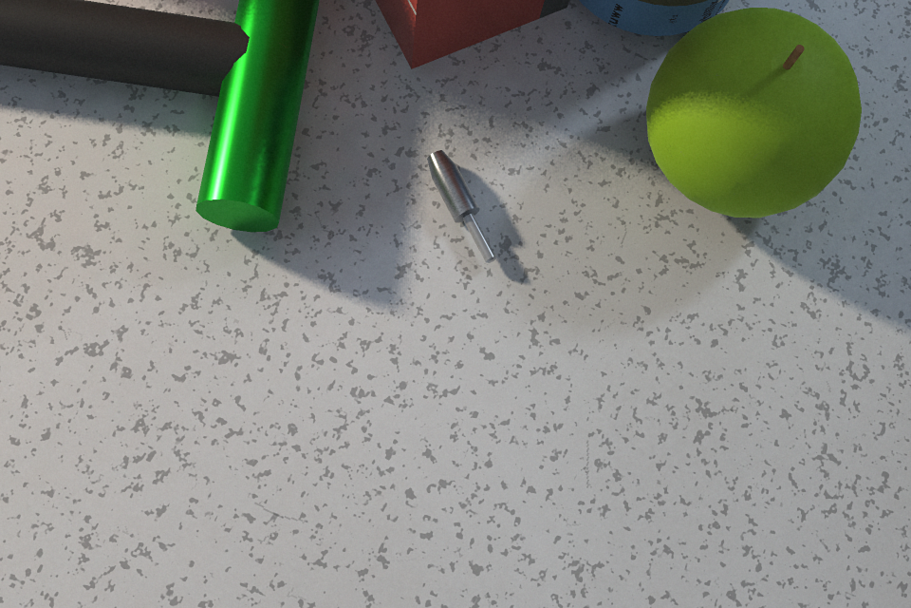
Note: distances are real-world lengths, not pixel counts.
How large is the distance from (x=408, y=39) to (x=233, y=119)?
6.8cm

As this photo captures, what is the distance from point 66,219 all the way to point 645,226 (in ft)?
0.64

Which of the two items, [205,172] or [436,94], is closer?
[205,172]

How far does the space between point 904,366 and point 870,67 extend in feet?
0.37

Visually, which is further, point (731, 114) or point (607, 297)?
point (607, 297)

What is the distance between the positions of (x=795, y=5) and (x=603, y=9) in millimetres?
78

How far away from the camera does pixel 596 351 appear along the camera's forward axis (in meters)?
0.35

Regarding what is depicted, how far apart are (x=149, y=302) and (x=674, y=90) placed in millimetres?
180

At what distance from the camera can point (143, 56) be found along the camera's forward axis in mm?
345

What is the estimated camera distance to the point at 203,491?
1.078 ft

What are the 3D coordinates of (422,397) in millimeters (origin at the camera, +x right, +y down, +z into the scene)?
(-11, 30, 343)

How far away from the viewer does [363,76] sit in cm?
37.5

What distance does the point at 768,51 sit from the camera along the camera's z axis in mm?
319

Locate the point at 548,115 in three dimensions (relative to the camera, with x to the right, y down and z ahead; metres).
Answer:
(0.033, -0.067, 0.376)

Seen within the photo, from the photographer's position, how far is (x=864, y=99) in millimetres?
388

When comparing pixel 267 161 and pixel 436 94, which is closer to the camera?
pixel 267 161

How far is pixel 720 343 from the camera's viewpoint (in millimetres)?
356

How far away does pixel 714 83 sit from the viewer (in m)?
0.32

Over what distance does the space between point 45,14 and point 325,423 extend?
16.0 cm

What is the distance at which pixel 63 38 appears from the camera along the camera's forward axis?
1.127ft

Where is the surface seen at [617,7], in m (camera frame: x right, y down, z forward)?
(0.057, -0.104, 0.371)
